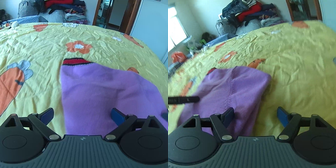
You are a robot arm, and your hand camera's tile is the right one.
What's the camera's distance to the spot at pixel (208,41)? Reply in plain English.
Answer:
The spot at pixel (208,41) appears at a camera distance of 2455 mm.
What's the camera's distance to the spot at pixel (288,64)? Reply in plain English.
Answer:
The spot at pixel (288,64) appears at a camera distance of 220 mm.
What's the camera's distance to the spot at pixel (244,31)? Reply in plain English.
Answer:
The spot at pixel (244,31) appears at a camera distance of 1767 mm.
What's the camera's distance to the spot at pixel (236,162)? Reply in plain English.
Answer:
The spot at pixel (236,162) appears at a camera distance of 35 mm.
What's the camera's distance to the spot at pixel (286,143)? Reply in plain English.
Answer:
The spot at pixel (286,143) appears at a camera distance of 48 mm.
What's the camera's distance to the spot at pixel (280,67)? Reply in plain English.
Answer:
The spot at pixel (280,67) appears at a camera distance of 224 mm.
